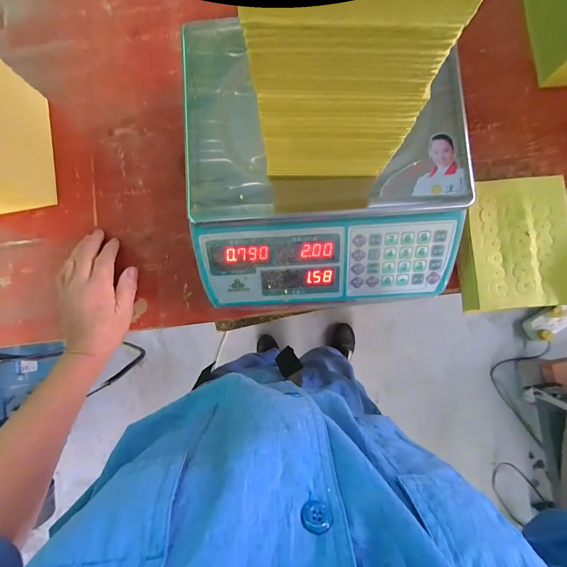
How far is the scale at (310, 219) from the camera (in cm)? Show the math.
Opposite edges: (185, 168), (473, 168)
Real size ≈ 34.2 cm
Size in the image = 473 - 185 = 288 px
Focal length ≈ 290 px
Distance = focal length × real size / size in the image = 290 × 34.2 / 288 = 34.4 cm
